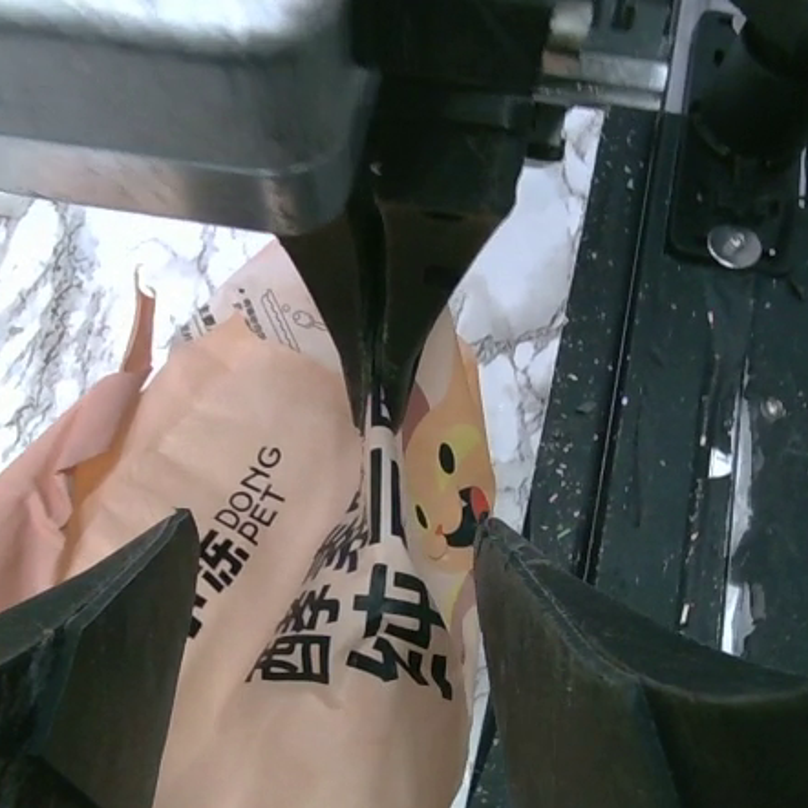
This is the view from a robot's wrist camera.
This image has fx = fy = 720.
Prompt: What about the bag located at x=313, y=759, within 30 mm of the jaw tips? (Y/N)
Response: N.

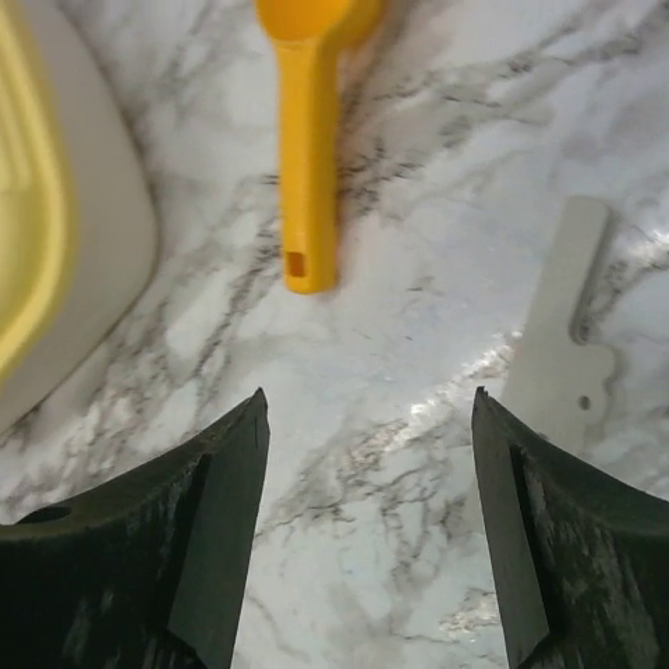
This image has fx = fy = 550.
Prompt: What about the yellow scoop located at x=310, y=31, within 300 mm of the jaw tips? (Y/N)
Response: Y.

